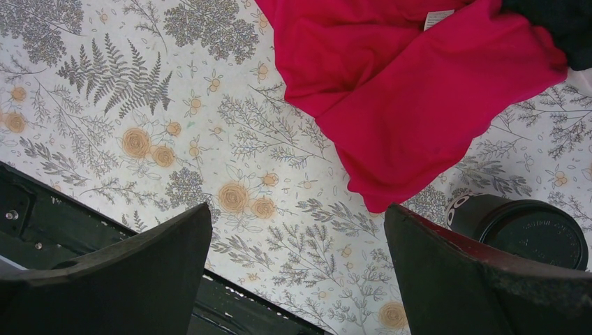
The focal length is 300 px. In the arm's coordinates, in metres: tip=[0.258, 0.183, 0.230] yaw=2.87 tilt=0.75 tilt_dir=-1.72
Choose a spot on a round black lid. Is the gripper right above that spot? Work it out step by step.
Round black lid: at (535, 233)
Going straight down, the gripper lands at: (319, 160)
Gap right in the picture ≈ 0.183 m
Gap up in the picture ≈ -0.048 m
Picture right, in the arm's axes = (cos(yaw), sin(yaw)) = (cos(2.87), sin(2.87)) = (-0.963, 0.268)
Picture up, in the arm's axes = (-sin(yaw), cos(yaw)) = (-0.268, -0.963)
Move = gap right × picture right + gap up × picture up = 0.183 × (-0.963, 0.268) + (-0.048) × (-0.268, -0.963) = (-0.163, 0.095) m
New position = tip + move = (0.258, 0.183) + (-0.163, 0.095) = (0.095, 0.278) m
Length of the move = √((-0.163)² + 0.095²) = 0.189 m
Lined up (within 0.02 m)? 0.189 ≥ 0.02, so no
